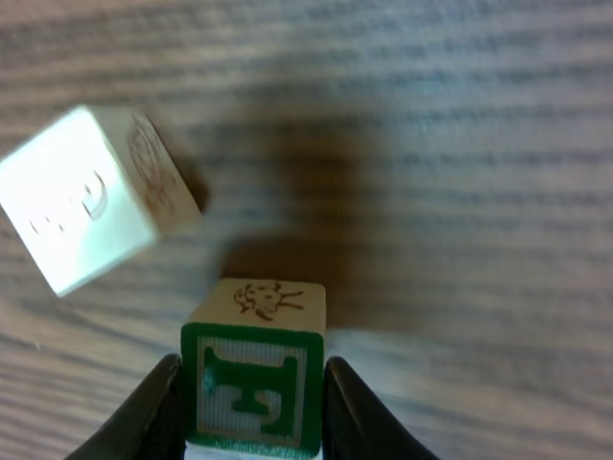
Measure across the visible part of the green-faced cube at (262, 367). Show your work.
Real size ≈ 2.9 cm
Endpoints: (184, 365), (322, 370)
Apparent size = √((322 - 184)² + (370 - 365)²) = 138 px
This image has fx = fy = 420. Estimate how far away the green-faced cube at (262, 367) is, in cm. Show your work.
Depth = focal length · real size / apparent size = 420 · 2.9 / 138 = 8.8 cm
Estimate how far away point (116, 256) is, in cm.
8.5
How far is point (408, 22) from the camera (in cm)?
9.5
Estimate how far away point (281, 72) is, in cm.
10.1
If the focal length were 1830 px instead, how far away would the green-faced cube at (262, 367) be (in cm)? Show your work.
Depth = focal length · real size / apparent size = 1830 · 2.9 / 138 = 38.5 cm
